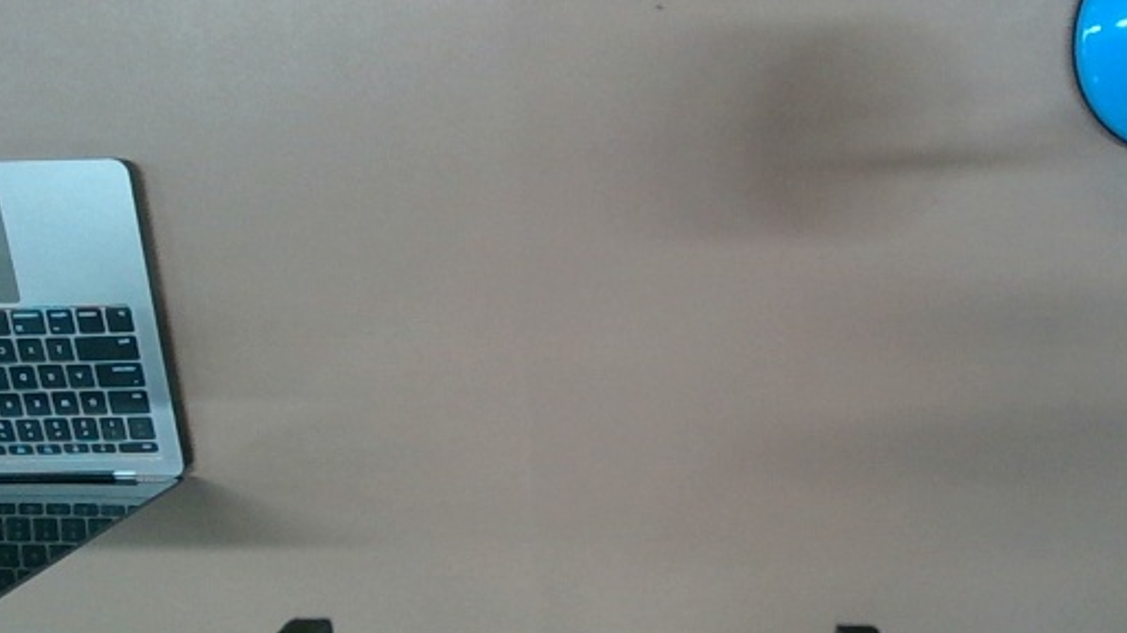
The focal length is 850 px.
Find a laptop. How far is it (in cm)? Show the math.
Pixel: (62, 438)
Endpoints: (62, 161), (62, 557)
Span in pixels = 557 - 161 = 396 px
Real span ~ 23.8 cm
Distance = focal length * real span / span in pixels = 850 * 23.8 / 396 = 51.1 cm
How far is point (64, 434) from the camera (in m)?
0.56
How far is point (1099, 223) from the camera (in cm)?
52.0
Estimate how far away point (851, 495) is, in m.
0.57
